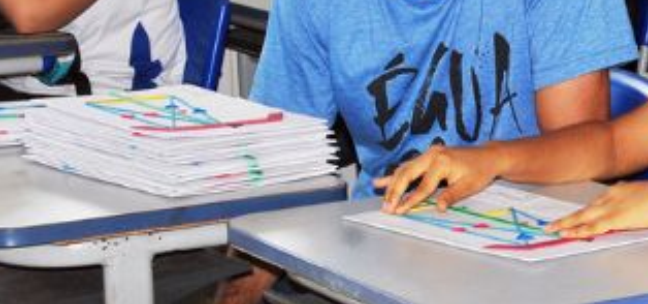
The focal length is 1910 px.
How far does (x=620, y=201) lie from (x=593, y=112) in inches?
24.3

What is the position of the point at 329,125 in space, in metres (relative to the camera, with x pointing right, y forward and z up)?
(0.01, 2.42, 0.03)

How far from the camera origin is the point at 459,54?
2.50 metres

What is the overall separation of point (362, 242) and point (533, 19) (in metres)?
0.70

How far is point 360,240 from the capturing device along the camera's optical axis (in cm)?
190

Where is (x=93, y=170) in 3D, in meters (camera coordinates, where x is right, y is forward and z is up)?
(-0.26, 2.24, -0.02)

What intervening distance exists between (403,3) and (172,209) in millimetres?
587

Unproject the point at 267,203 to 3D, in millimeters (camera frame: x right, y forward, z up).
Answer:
(-62, 2112, -56)

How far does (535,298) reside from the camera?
1.62 m

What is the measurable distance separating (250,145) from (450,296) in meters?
0.59

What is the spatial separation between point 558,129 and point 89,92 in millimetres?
1391

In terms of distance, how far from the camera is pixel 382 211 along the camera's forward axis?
2026mm

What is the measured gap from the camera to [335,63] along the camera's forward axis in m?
2.57

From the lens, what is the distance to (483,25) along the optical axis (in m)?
2.49

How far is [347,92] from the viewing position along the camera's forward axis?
2.57 m

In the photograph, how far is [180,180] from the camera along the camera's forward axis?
6.96 ft

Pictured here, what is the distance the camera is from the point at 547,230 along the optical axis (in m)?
1.86

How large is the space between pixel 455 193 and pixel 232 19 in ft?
5.96
